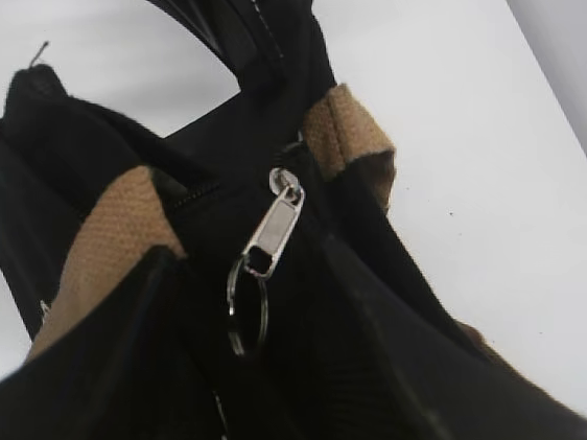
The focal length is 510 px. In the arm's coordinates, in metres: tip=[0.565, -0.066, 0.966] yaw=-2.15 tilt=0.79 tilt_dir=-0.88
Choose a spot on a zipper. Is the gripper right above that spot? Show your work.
Zipper: at (274, 224)
Spot straight below the gripper: (243, 289)
Error right in the picture ~ 0.008 m
Error up in the picture ~ 0.017 m
Picture right, in the arm's axes = (cos(yaw), sin(yaw)) = (cos(-2.15), sin(-2.15)) = (-0.547, -0.837)
Picture up, in the arm's axes = (-sin(yaw), cos(yaw)) = (0.837, -0.547)
Move = error right * picture right + error up * picture up = 0.008 * (-0.547, -0.837) + 0.017 * (0.837, -0.547) = (0.010, -0.016) m
Goal = tip + move = (0.565, -0.066) + (0.010, -0.016) = (0.575, -0.082) m
Length of the move = sqrt(0.010**2 + (-0.016)**2) = 0.019 m
Lined up (within 0.02 m)? 0.019 < 0.02, so yes
